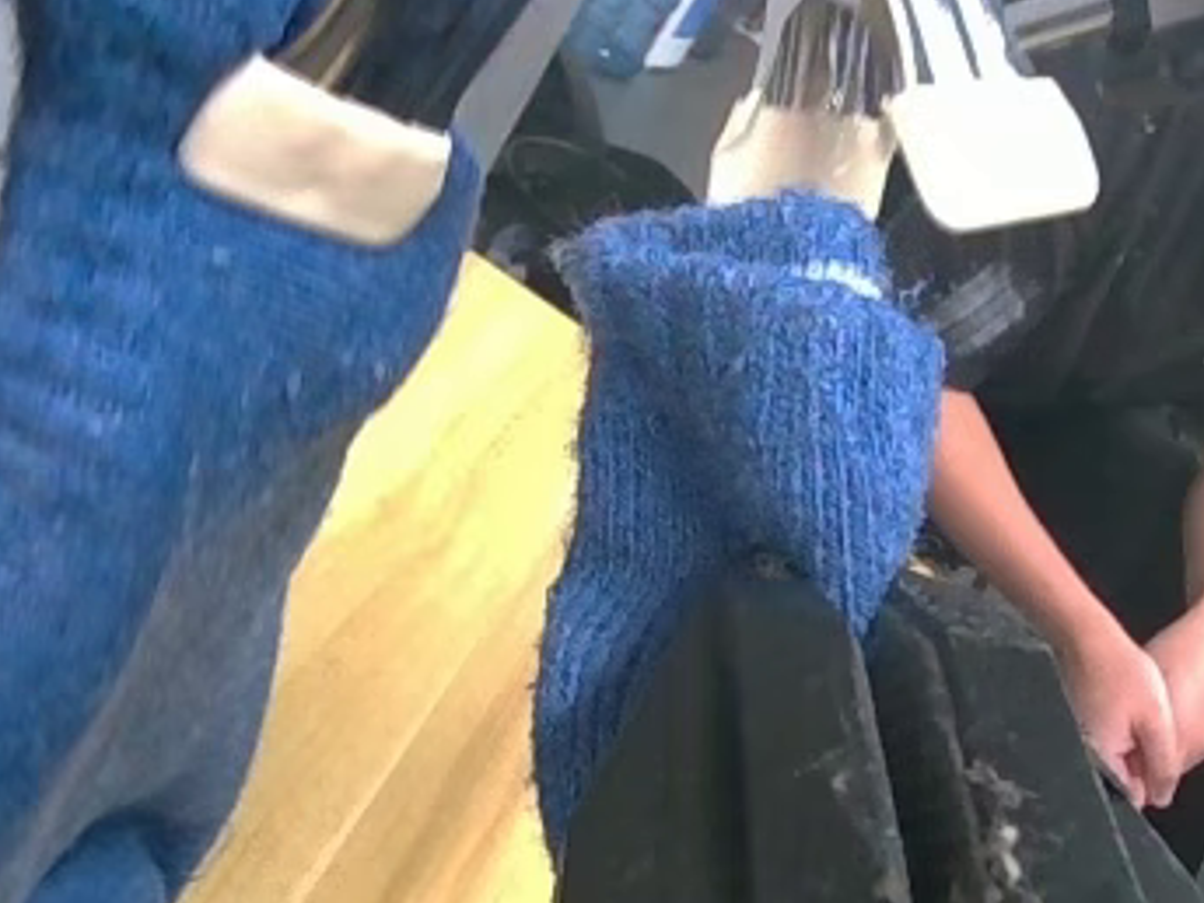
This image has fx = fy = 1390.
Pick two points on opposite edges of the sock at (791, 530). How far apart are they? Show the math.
Actual size ≈ 2.4 cm
Edges: (574, 518), (910, 537)
Size in the image = sqrt((910 - 574)^2 + (537 - 518)^2) = 337 px
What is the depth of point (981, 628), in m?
0.089
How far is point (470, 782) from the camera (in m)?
0.414
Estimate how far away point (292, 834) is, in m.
0.371
